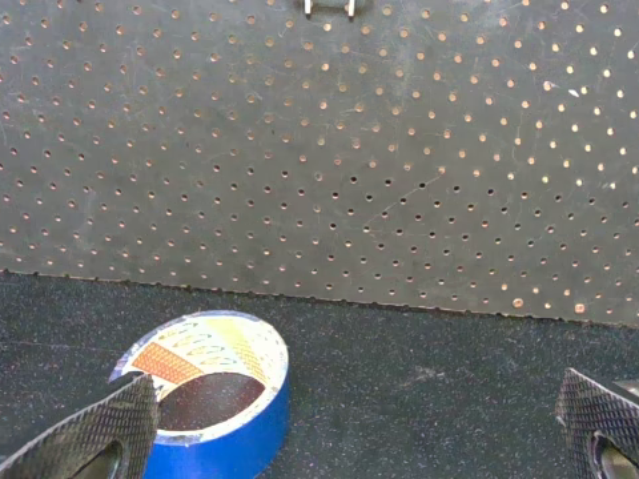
Which lies at the greater depth: the tape at 201,379 or the point at 282,363?
Looks like the tape at 201,379.
Which lies at the greater depth: the point at 164,378 or the point at 93,288?
Looks like the point at 93,288.
Which lies at the greater depth: the point at 179,433 or the point at 176,51?
Looks like the point at 176,51.
distance from camera to the point at 20,407?
The camera is 27 cm from the point at 20,407.
